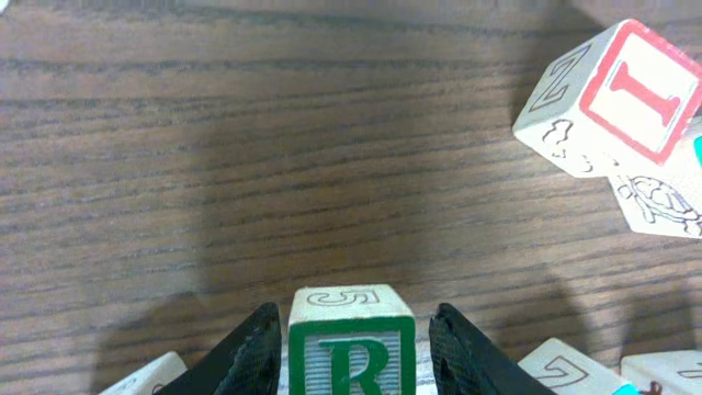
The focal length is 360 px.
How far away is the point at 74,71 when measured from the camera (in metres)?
0.105

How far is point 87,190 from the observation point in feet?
0.346

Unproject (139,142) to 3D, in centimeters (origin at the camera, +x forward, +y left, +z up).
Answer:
(10.7, 6.5, 1.7)

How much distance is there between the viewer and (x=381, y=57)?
0.377 ft

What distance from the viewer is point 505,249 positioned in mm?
119

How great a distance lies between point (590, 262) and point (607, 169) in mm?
36

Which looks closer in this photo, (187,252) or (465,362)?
(465,362)

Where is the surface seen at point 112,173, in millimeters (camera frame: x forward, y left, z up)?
(106, 73, 7)

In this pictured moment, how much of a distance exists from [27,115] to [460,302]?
144 mm

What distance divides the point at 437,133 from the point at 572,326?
81 mm

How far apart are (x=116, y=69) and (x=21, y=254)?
61mm

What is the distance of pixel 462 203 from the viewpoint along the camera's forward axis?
118 millimetres

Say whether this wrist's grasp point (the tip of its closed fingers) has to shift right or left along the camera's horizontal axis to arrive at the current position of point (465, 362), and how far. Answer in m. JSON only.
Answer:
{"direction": "right", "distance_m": 0.022}

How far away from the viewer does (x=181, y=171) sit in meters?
0.108

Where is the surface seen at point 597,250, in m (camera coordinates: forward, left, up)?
(0.123, -0.084, -0.018)

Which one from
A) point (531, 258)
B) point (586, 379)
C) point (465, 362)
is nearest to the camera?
point (465, 362)

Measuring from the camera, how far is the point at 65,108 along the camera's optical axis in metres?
0.105

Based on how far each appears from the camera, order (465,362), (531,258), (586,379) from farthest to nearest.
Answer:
(531,258) → (586,379) → (465,362)

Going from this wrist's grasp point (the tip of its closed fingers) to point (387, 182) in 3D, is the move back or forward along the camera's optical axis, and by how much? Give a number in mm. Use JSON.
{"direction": "forward", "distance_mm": 20}

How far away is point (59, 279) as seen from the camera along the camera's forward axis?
10.4 cm

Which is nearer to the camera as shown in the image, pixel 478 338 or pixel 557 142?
pixel 478 338

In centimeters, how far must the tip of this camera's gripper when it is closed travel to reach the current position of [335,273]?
2.1

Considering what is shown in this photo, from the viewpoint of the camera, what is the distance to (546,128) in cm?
10.4

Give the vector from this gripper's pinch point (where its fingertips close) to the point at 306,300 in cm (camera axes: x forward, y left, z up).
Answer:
(-0.6, 1.1, 0.8)

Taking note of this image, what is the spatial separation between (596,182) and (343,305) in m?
0.099

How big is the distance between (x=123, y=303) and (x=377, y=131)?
0.094m
